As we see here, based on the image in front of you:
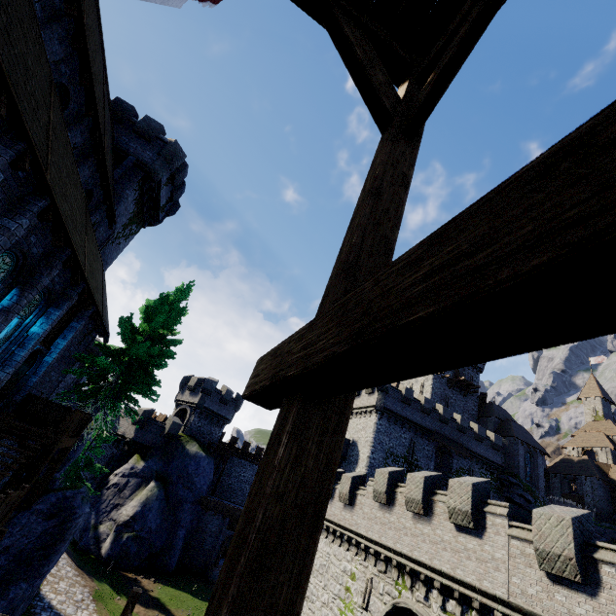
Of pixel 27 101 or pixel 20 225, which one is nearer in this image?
pixel 27 101

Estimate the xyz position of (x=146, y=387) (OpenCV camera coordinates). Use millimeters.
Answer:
(-9262, 4575, 17926)

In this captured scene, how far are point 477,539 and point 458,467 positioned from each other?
27.9 meters

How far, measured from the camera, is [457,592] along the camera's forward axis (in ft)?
43.7

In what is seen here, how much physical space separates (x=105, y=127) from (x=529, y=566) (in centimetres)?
2789

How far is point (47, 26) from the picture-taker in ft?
32.7

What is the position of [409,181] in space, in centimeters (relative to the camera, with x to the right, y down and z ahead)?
(94, -117, 287)

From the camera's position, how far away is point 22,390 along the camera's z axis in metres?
14.2

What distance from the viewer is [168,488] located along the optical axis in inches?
1210

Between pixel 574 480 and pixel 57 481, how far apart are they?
60914mm

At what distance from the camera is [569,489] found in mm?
45036

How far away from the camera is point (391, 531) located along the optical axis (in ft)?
57.9

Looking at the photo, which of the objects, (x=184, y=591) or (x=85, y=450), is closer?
(x=184, y=591)

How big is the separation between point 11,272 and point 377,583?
22.5 meters

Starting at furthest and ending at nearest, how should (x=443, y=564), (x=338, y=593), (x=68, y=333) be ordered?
(x=338, y=593), (x=68, y=333), (x=443, y=564)

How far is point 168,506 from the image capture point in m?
29.7

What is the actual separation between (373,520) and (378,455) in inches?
587

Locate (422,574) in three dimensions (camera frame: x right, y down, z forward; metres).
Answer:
(5.54, 12.86, 15.05)

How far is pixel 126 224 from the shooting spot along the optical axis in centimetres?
2379

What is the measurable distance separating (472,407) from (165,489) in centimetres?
4449

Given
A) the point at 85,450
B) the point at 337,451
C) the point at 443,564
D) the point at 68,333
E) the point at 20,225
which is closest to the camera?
the point at 337,451

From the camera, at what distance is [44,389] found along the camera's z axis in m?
17.2

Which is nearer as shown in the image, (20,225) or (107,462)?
(20,225)
